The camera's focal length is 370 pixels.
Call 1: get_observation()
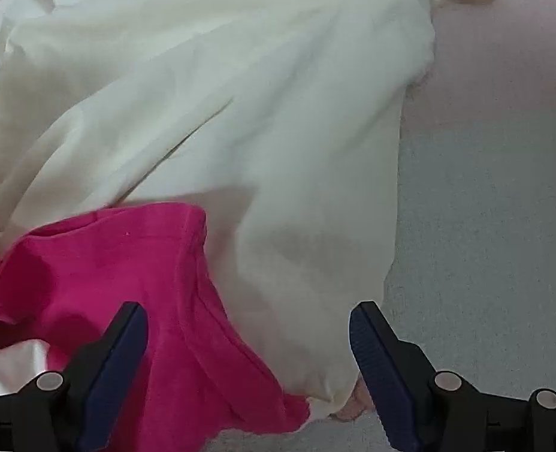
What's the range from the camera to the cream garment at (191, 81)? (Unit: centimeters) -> 21.0
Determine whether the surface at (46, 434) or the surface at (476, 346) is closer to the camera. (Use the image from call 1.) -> surface at (46, 434)
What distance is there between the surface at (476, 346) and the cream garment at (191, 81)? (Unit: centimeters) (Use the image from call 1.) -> 23.2
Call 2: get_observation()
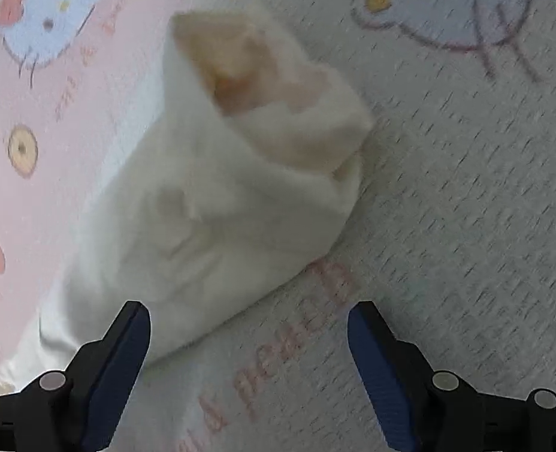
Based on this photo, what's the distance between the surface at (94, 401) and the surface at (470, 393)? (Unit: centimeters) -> 8.4
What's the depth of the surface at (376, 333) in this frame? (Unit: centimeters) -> 9.6
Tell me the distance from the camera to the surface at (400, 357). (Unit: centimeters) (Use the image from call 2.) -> 8.6
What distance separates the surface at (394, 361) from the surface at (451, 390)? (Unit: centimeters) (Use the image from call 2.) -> 1.8
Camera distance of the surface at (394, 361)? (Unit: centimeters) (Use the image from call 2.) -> 8.4
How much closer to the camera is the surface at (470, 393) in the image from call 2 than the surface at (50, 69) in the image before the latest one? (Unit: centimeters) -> 16.5
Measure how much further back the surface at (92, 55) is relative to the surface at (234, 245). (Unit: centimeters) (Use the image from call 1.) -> 4.3
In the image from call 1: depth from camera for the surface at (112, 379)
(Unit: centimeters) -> 8.2
